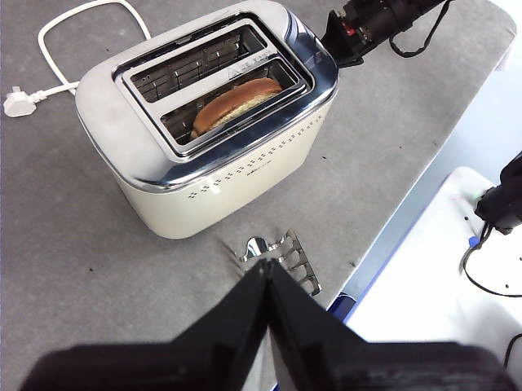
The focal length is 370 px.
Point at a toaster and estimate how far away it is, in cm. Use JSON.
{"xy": [205, 175], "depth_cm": 32.6}
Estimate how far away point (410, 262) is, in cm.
51.2
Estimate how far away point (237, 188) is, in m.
0.413
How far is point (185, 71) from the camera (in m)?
0.395
